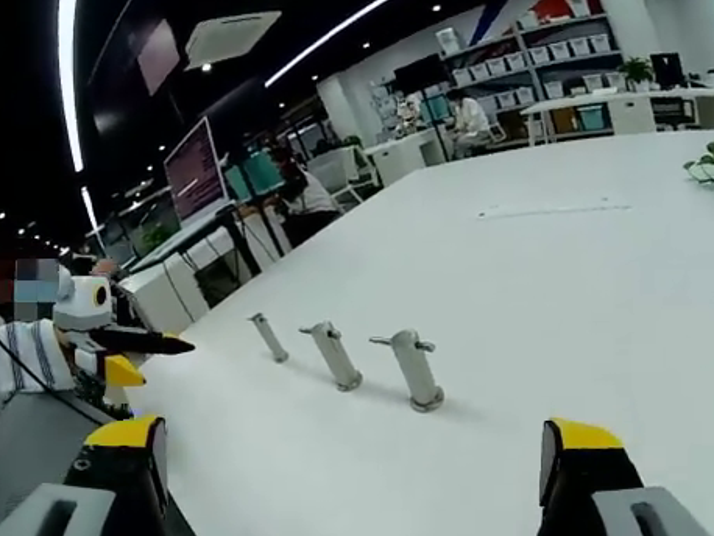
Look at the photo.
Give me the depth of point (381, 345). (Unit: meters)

The depth is 0.330 meters.

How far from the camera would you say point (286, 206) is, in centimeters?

About 245.0 centimeters from the camera.

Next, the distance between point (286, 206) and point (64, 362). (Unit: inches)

They're about 89.5 inches apart.

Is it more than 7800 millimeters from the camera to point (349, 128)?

Nope

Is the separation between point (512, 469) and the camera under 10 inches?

Yep

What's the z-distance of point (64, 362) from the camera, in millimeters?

It's roughly 260 millimeters from the lens.

